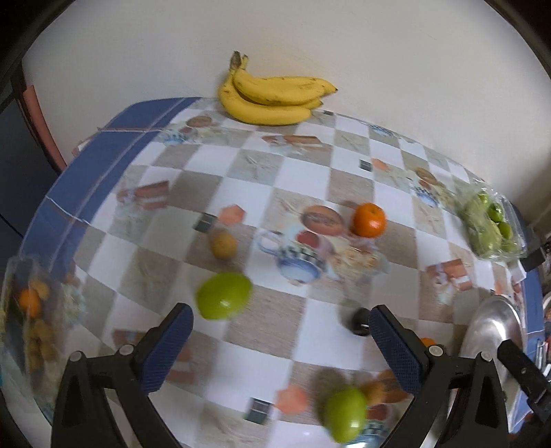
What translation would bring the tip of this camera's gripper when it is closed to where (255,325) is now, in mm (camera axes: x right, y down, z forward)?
(-22, 42, 53)

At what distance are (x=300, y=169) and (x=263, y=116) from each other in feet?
0.423

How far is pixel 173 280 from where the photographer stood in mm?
197

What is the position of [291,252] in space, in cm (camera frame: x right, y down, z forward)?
(1.3, 1.0, 22.0)

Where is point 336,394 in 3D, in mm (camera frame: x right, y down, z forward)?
(48, 127, 139)

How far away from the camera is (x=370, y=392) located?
0.460 feet

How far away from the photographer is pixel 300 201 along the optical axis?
0.252 metres

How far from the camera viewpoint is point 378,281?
8.29 inches

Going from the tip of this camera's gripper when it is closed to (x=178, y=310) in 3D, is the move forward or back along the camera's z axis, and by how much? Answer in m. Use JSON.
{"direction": "back", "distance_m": 0.037}

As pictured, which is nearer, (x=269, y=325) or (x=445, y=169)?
(x=269, y=325)

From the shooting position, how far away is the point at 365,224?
214 millimetres

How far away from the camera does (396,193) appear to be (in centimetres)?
27.3

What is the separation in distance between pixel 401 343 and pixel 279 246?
16.4 centimetres

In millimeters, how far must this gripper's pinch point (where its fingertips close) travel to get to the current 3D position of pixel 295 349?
79

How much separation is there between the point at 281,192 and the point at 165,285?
0.173m

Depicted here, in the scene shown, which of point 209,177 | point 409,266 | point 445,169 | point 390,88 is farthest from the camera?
point 445,169

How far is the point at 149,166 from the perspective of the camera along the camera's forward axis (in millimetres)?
272

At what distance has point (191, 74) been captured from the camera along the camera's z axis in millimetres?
347

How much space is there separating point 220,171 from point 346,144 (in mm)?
213

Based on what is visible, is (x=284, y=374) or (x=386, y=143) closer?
(x=284, y=374)

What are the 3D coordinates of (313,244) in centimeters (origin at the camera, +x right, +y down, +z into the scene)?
(3.7, 0.2, 22.7)

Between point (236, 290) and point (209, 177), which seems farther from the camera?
point (209, 177)

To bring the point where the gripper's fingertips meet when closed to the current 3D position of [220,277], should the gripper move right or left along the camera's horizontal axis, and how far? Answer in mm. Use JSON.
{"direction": "left", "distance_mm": 49}

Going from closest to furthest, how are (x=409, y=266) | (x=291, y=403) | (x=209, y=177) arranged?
(x=291, y=403)
(x=409, y=266)
(x=209, y=177)

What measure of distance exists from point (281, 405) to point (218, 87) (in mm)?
560

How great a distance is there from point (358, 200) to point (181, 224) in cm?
22.3

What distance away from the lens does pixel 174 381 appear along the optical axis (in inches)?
5.87
